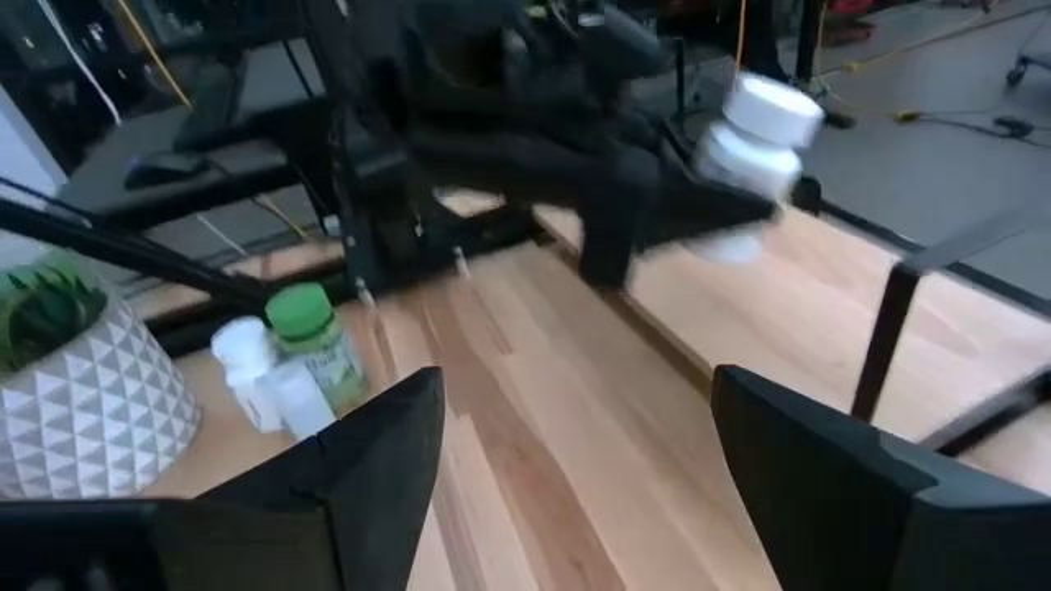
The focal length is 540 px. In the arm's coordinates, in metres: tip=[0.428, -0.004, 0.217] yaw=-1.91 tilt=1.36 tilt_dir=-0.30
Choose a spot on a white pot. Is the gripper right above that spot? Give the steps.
White pot: at (89, 411)
Where the gripper would land: below the image
Error right in the image ≈ -0.342 m
Error up in the image ≈ 0.173 m
Image right, in the arm's axes = (cos(yaw), sin(yaw)) = (cos(-1.91), sin(-1.91)) = (-0.333, -0.943)
Image up, in the arm's axes = (-sin(yaw), cos(yaw)) = (0.943, -0.333)
Move = error right × image right + error up × image up = -0.342 × (-0.333, -0.943) + 0.173 × (0.943, -0.333) = (0.277, 0.265) m
New position = tip + move = (0.428, -0.004) + (0.277, 0.265) = (0.705, 0.261) m
Length of the move = √(0.277² + 0.265²) = 0.383 m
Lined up (within 0.02 m)? 0.383 ≥ 0.02, so no
